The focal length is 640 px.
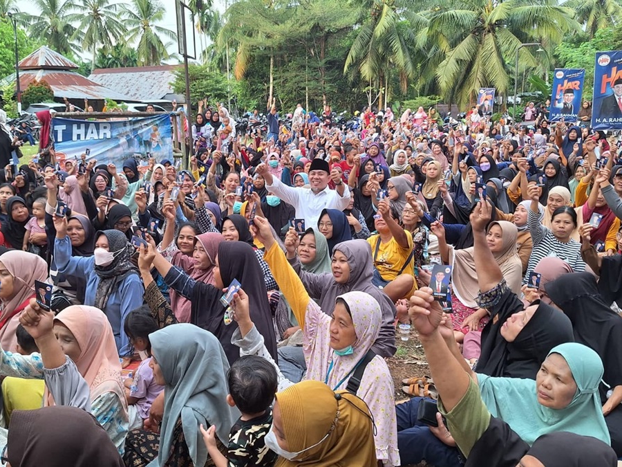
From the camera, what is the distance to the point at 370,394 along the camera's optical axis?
2.75m

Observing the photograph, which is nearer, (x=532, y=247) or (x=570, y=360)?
(x=570, y=360)

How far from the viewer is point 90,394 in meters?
2.63

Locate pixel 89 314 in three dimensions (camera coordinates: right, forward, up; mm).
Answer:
(-992, 2817, -362)

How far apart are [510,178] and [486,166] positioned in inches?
25.5

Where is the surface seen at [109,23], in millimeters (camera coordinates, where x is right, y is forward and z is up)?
(-14677, 45872, 15307)

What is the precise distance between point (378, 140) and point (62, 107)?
15.2 meters

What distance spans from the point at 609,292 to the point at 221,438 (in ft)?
10.9

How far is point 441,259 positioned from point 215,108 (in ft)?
74.6

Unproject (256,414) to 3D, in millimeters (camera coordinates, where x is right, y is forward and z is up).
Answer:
(-215, 2485, -707)

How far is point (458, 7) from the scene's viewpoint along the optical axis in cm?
2888

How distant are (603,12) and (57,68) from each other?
34024mm

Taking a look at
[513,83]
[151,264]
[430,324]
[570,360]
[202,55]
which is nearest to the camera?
[430,324]

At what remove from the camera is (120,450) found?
9.08ft

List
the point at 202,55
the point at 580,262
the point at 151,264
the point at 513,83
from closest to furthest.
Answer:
the point at 151,264, the point at 580,262, the point at 513,83, the point at 202,55

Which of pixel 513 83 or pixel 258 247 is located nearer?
pixel 258 247

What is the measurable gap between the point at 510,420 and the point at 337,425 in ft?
3.17

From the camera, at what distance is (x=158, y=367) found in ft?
8.76

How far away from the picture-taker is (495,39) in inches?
1090

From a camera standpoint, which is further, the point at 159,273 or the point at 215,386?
the point at 159,273

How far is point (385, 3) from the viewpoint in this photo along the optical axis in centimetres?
3007

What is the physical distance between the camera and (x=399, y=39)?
29.8 meters

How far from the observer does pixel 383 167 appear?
877 centimetres
